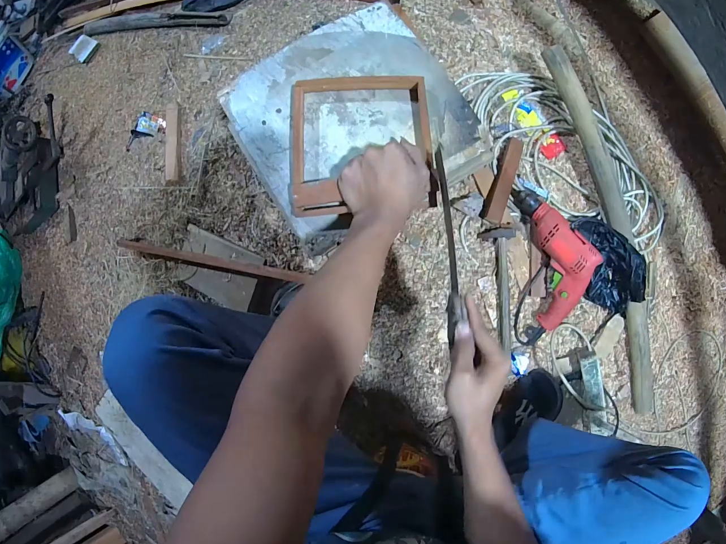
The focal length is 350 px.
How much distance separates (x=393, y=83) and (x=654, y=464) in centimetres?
62.8

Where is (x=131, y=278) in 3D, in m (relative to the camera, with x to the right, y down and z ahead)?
(-0.571, 0.008, 0.723)

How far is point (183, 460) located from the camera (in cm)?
27.1

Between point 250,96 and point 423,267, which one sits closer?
point 250,96

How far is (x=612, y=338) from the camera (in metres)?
0.577

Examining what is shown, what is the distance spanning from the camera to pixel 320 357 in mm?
261

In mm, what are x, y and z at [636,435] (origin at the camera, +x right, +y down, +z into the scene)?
(666, 393, 586)

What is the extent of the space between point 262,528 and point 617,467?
17.38 inches

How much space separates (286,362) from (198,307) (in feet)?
0.536

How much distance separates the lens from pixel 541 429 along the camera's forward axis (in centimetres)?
53.4

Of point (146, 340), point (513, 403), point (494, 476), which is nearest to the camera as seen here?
point (146, 340)

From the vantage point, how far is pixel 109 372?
255 millimetres

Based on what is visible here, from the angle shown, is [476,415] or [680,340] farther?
[680,340]

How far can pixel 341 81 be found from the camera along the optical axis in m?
0.438

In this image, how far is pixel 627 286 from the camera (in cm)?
51.5

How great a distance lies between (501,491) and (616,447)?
0.760ft

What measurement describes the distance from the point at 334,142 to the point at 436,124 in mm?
146

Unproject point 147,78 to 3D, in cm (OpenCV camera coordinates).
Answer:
(-62.5, -56.4, 74.6)

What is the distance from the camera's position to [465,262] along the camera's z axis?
24.77 inches

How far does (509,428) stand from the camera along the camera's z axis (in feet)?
1.897

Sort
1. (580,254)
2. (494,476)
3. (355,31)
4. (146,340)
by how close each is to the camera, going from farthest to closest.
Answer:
1. (580,254)
2. (355,31)
3. (494,476)
4. (146,340)

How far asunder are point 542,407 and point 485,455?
0.359 metres

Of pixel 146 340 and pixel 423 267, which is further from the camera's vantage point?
pixel 423 267
